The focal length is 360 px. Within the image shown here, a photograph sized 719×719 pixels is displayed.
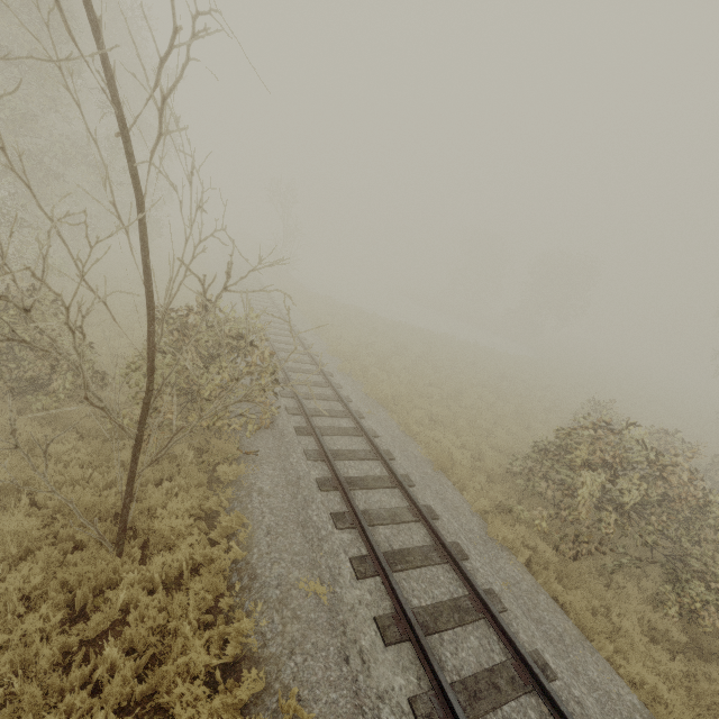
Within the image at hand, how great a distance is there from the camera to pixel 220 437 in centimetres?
905

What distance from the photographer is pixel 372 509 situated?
755 centimetres

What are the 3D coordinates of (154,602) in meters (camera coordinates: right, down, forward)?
(-2.92, 3.46, 5.11)

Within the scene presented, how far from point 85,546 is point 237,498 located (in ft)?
8.02

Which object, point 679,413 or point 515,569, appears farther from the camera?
point 679,413

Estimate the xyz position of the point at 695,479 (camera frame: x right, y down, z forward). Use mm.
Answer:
(7648, 2720, 8172)

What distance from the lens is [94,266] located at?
19375 millimetres

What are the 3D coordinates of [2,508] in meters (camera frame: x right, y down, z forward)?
(-5.50, 2.30, 5.55)

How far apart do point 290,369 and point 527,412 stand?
38.6 feet

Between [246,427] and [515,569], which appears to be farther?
[246,427]

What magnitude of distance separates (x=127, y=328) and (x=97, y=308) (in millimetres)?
2055

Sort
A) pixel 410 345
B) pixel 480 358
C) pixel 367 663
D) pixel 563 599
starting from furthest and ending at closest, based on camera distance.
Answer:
pixel 480 358 > pixel 410 345 > pixel 563 599 > pixel 367 663

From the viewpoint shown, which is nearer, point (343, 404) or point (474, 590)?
point (474, 590)

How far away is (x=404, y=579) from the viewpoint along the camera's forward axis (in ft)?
20.5

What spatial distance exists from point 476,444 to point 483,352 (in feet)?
58.7

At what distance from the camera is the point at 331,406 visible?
11.6 m

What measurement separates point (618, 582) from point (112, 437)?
12.1m

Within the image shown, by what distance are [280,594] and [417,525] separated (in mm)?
3200

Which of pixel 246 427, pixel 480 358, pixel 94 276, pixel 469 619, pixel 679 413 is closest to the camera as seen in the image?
pixel 469 619

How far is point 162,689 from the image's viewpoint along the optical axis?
167 inches

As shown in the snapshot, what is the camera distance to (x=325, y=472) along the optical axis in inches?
328

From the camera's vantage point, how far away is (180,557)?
19.1 ft
